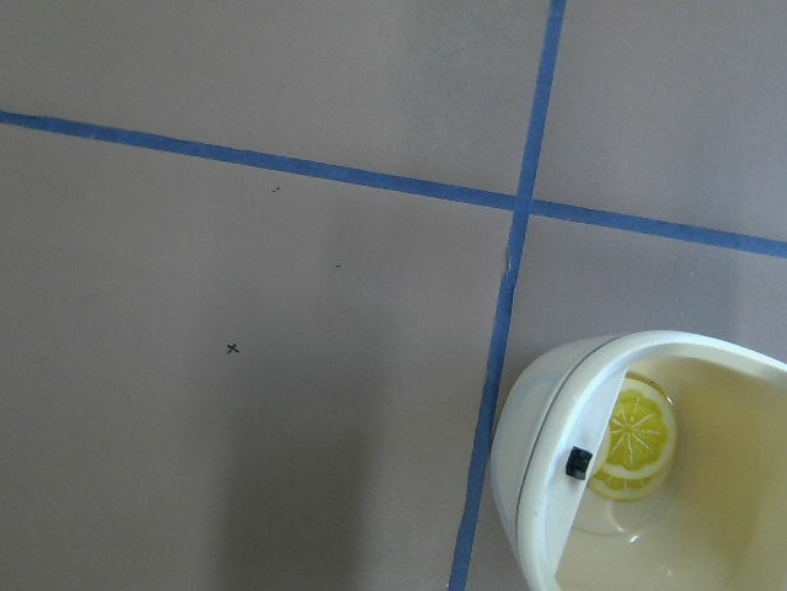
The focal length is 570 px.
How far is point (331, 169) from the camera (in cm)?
37.3
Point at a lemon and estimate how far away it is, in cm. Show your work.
Location: (635, 438)
Edge pixels: (634, 479), (650, 386)
Size in the image = sqrt((650 - 634)^2 + (479 - 386)^2) = 94 px
True size ≈ 5.8 cm
Distance = focal length * true size / size in the image = 570 * 5.8 / 94 = 35.2 cm
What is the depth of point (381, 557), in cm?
35.6
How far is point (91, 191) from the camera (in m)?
0.377
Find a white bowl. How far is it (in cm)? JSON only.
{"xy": [541, 430], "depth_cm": 23.2}
